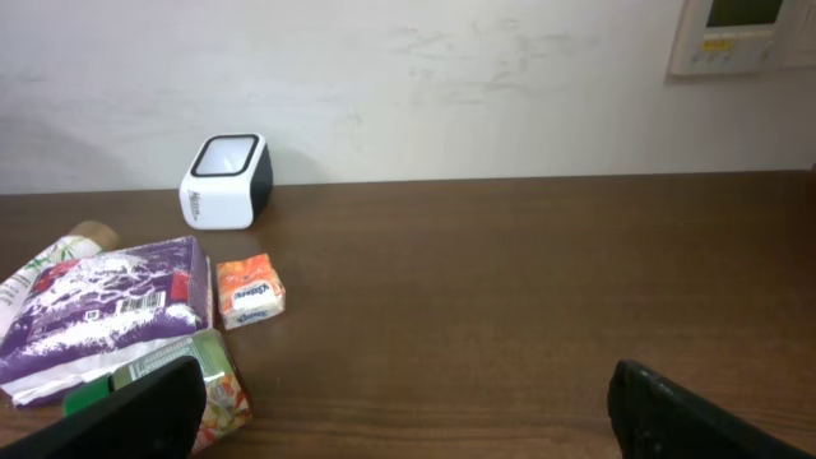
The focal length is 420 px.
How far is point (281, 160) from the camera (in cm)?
62.2
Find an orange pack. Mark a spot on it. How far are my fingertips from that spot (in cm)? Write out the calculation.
Where the fingertips would meet: pixel (403, 380), depth ≈ 9.5 cm
Orange pack: pixel (250, 287), depth ≈ 36.9 cm
Ahead = object depth − fingertip depth = 36.9 − 9.5 = 27.4 cm
Right of the fingertips ≈ -13.7 cm
Down from the fingertips ≈ 1.8 cm
Distance = √(ahead² + right² + down²) = √(27.4² + (-13.7)² + 1.8²) = 30.7 cm
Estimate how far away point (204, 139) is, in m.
0.61
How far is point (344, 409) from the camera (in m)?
0.28
